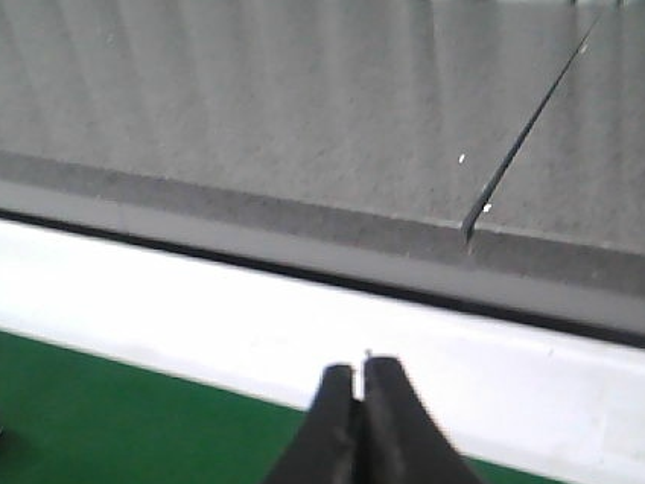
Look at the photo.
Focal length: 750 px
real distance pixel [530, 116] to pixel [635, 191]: 16.4 cm
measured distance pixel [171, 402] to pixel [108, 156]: 33.4 cm
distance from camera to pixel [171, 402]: 47.3 cm
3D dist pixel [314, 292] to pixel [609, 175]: 26.8 cm
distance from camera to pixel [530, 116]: 71.0 cm
